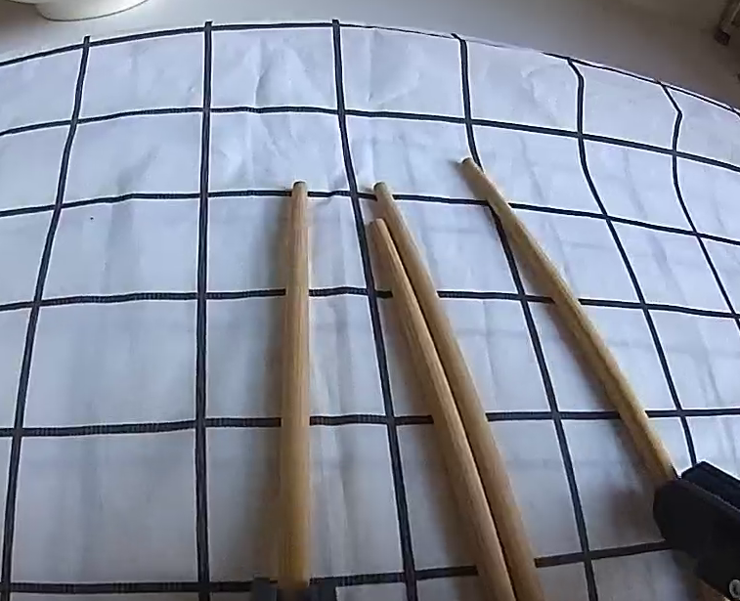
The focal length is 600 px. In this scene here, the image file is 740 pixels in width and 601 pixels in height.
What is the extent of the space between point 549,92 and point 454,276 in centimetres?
9.9

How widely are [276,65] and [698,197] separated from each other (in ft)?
0.585

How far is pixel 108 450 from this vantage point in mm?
128

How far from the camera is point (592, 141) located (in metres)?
0.225

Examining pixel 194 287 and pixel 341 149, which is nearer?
pixel 194 287

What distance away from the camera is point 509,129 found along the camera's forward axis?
0.220 m

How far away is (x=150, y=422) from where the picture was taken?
0.134m

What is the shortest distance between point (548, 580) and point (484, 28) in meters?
0.271

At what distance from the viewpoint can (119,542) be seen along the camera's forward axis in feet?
0.378

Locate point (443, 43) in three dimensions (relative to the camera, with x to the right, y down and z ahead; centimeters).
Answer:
(3.0, -10.0, 21.4)

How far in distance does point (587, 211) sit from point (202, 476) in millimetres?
161

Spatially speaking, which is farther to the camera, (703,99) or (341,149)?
(703,99)

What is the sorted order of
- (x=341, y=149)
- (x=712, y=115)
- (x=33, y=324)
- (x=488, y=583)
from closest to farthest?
1. (x=488, y=583)
2. (x=33, y=324)
3. (x=341, y=149)
4. (x=712, y=115)

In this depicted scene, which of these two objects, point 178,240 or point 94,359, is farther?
point 178,240

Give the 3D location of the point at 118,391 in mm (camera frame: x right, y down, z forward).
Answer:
(-62, 21, 137)

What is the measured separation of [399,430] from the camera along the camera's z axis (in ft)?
0.472

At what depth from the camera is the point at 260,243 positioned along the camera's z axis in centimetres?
17.2

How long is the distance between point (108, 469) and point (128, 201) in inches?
3.43

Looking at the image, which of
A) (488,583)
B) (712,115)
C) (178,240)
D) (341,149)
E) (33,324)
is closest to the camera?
(488,583)

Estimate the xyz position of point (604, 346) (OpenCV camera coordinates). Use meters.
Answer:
(0.071, 0.011, 0.171)

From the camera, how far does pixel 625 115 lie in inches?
8.85

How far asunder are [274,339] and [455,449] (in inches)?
2.11

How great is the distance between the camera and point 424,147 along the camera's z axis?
0.209 metres
